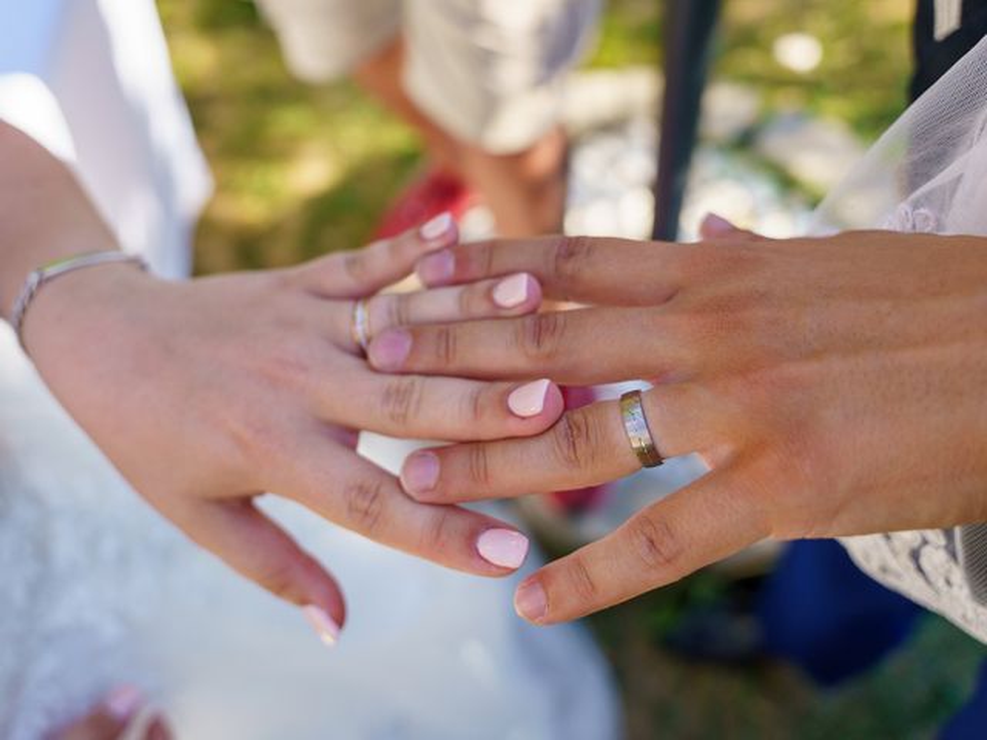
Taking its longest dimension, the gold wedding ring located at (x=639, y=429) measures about 2.2 cm.
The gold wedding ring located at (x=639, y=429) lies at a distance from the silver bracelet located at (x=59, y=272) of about 20.2 cm.
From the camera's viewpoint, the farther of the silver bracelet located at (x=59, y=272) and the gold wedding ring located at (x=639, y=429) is the silver bracelet.
